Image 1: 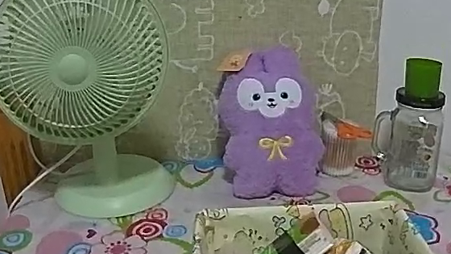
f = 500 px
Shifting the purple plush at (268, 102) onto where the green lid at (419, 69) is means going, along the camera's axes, 20.6 cm to the right, 4.4 cm up and 3.8 cm back.
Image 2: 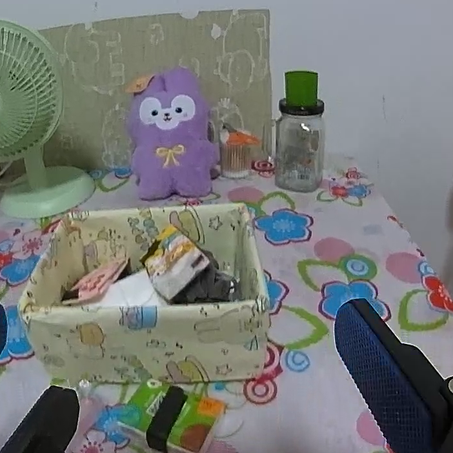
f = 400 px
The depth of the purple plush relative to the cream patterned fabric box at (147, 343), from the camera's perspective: farther.
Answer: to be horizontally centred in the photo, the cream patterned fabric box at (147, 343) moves right.
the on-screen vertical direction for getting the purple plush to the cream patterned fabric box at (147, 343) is down
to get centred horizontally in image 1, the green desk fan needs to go right.
